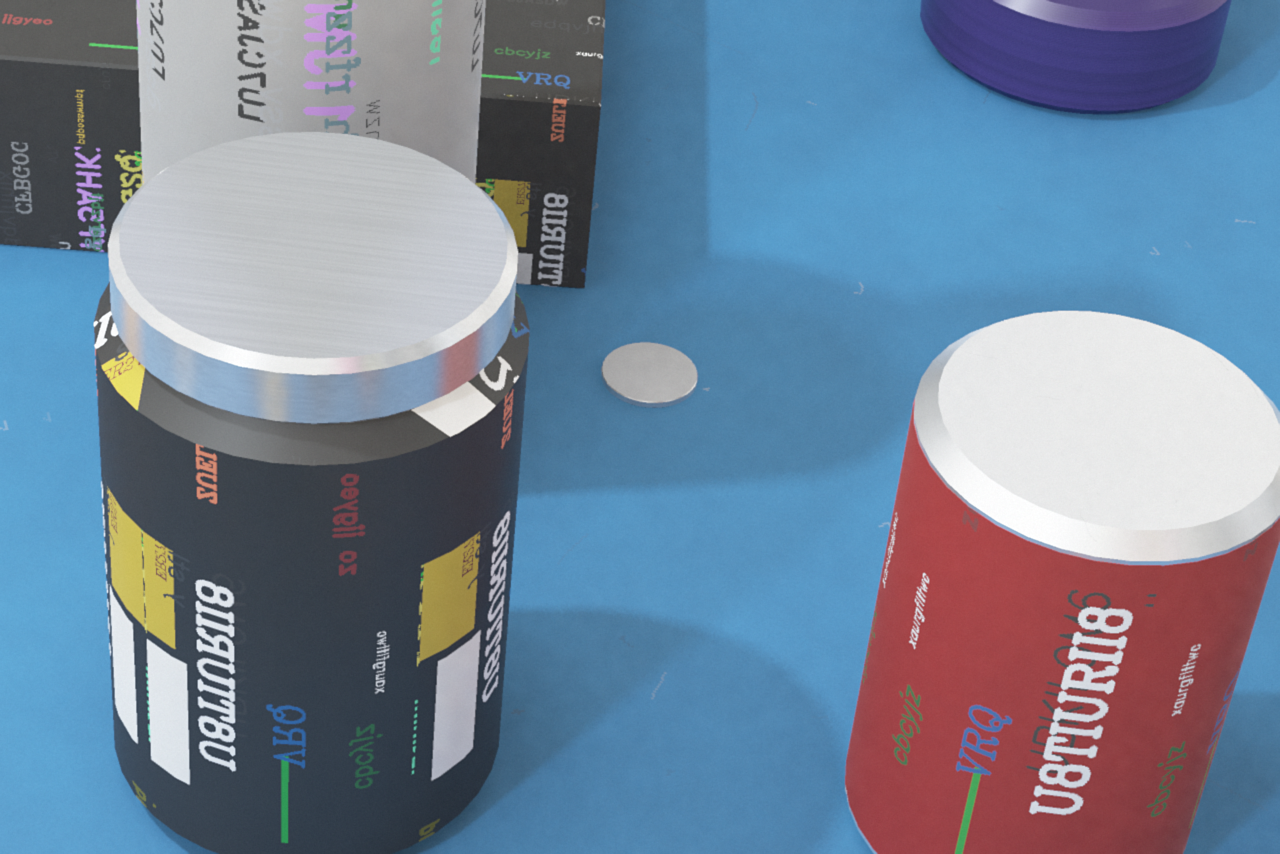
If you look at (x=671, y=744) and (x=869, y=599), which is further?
(x=869, y=599)

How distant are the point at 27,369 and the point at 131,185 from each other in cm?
5.8

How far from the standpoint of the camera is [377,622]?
20.68 inches

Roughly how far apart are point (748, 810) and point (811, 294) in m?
0.188

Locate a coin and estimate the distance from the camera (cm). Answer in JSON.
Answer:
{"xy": [649, 375], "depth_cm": 70.5}

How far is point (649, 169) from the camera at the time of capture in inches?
30.72

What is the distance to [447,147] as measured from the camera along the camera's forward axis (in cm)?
61.4

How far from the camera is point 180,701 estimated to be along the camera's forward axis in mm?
543

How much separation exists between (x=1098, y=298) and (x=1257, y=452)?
227mm

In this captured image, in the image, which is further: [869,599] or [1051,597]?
[869,599]

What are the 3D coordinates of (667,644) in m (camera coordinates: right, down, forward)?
(0.006, 0.049, 0.633)

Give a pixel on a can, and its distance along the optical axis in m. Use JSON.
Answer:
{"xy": [1063, 591], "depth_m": 0.513}

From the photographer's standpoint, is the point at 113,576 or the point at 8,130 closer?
the point at 113,576

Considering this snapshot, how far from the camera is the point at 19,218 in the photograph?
721 millimetres

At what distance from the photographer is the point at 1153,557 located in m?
0.507

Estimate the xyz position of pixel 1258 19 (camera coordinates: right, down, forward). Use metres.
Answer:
(0.194, -0.128, 0.874)

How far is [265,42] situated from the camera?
57.8cm

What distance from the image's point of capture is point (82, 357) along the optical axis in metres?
0.695

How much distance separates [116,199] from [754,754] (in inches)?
9.17
